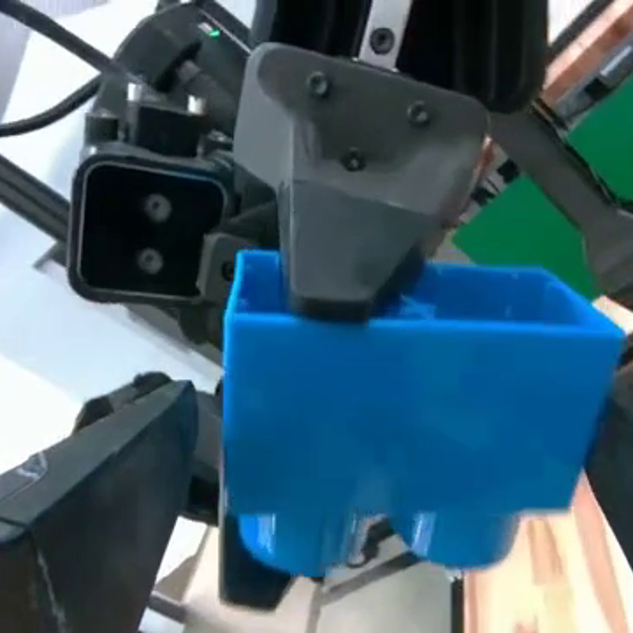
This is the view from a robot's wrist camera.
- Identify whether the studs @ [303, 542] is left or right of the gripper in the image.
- left
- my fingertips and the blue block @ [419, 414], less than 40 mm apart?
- yes
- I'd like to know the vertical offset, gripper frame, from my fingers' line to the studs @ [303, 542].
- down: 19 mm
